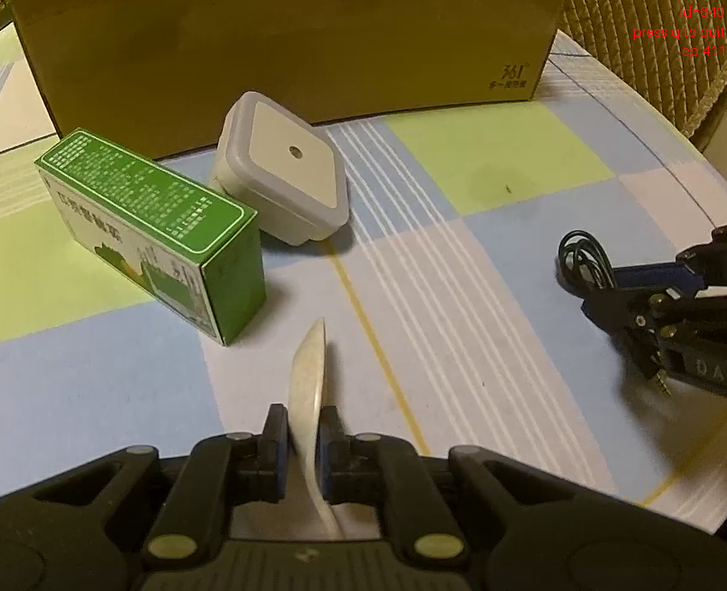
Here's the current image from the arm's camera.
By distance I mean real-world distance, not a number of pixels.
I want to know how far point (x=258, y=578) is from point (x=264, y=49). Taking depth into account, point (x=258, y=578) and point (x=264, y=49) are 23.6 cm apart.
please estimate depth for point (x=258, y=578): Point (x=258, y=578) appears at a camera distance of 5.2 cm.
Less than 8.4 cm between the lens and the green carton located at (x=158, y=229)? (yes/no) No
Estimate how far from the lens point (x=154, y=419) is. Point (x=154, y=419) has a depth from the camera of 16.1 cm.
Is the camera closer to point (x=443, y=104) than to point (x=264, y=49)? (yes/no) No
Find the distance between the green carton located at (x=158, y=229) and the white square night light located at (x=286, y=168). distance from the green carton located at (x=158, y=229) to the white square night light located at (x=286, y=168) is roughly 6.7 cm
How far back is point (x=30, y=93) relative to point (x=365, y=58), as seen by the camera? The camera's distance to point (x=30, y=93) is greater than its distance to point (x=365, y=58) by 3.9 cm.
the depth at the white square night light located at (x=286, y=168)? The white square night light located at (x=286, y=168) lies at roughly 18.8 cm from the camera.
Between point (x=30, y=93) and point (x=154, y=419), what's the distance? Measured point to point, point (x=30, y=93) and point (x=154, y=419) are 32.3 cm apart.
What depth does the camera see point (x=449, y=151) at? Point (x=449, y=151) lies at roughly 27.3 cm from the camera.
